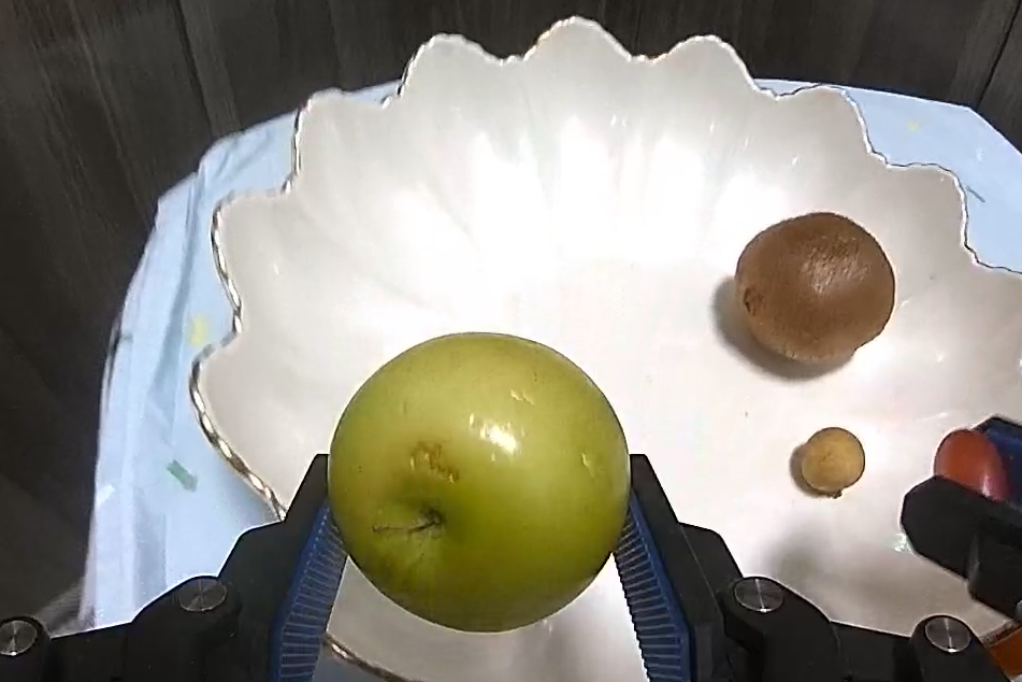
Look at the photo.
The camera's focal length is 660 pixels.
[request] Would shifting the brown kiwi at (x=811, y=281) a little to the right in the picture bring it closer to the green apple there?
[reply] no
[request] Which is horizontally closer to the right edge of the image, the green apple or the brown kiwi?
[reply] the brown kiwi
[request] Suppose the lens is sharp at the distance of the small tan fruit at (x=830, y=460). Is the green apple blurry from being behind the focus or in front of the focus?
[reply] in front of the focus
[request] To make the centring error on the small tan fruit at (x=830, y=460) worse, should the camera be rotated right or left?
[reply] left
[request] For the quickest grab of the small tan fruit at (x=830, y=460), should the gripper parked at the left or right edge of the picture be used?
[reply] right
